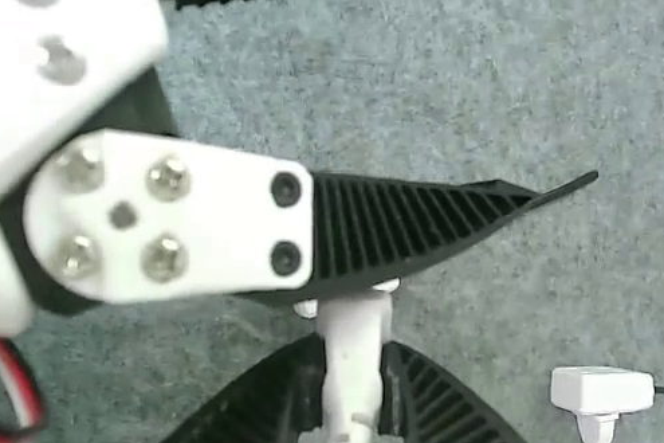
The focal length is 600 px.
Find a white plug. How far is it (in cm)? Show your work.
Position in the image: (353, 385)
Edge pixels: (322, 400), (381, 400)
Apparent span = 381 − 322 = 59 px
Actual span ≈ 1.2 cm
Depth = focal length × actual span / apparent span = 600 × 1.2 / 59 = 12.2 cm
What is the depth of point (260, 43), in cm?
28.0
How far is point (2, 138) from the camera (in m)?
0.061
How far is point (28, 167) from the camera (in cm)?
6.6
